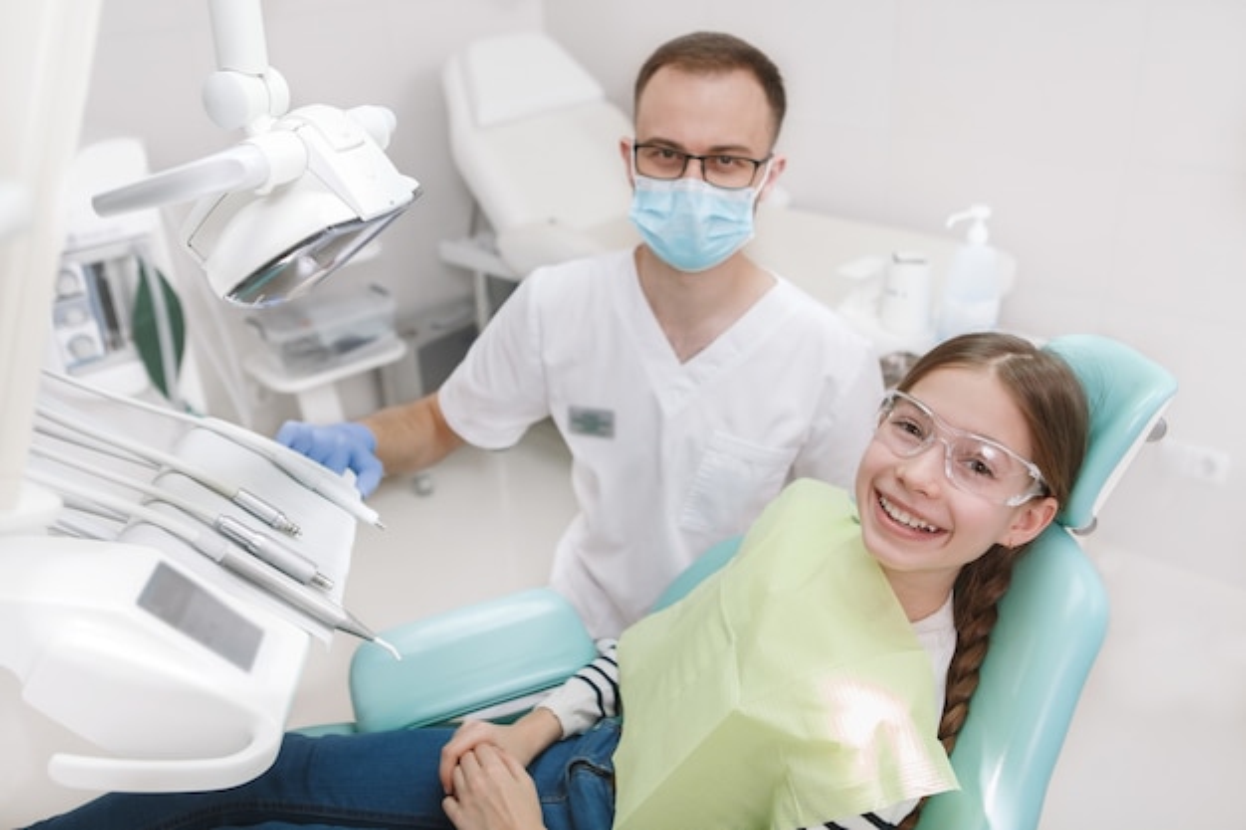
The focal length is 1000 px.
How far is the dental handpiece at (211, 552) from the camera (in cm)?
78.4
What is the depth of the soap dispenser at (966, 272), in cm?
198.3
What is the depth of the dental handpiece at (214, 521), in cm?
81.4
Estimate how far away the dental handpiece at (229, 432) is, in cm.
98.7
